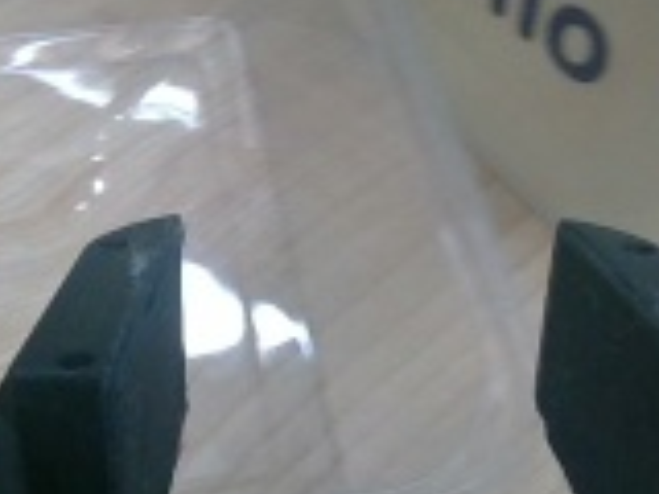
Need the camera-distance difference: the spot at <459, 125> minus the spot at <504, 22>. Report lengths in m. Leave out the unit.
0.032

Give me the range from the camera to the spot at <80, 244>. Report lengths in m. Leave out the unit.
0.192

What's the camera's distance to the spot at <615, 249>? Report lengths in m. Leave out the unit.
0.099

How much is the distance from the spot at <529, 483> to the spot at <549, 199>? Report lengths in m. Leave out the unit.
0.063

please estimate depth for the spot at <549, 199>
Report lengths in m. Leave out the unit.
0.199

